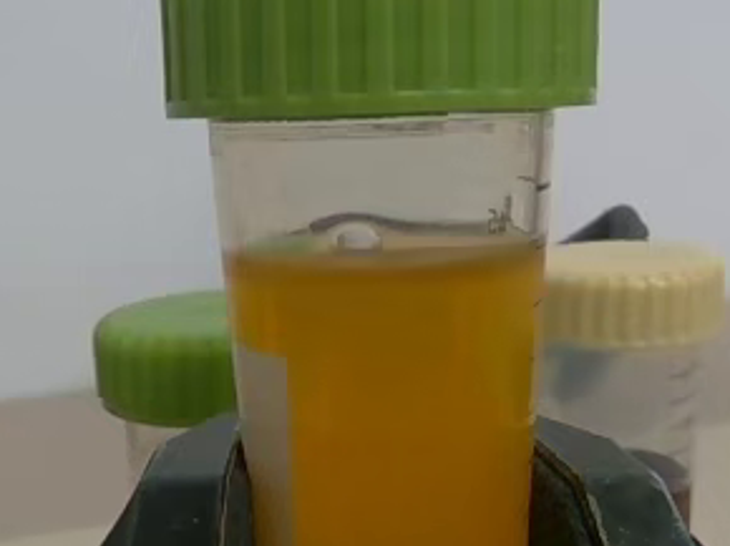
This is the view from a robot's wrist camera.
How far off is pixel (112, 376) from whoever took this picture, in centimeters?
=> Close to 13.8 cm.
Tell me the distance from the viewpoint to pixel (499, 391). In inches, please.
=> The camera is 3.0 in from pixel (499, 391).
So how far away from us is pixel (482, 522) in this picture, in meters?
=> It's about 0.077 m away.
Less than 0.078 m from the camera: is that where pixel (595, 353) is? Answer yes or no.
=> no
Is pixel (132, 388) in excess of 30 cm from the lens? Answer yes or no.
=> no
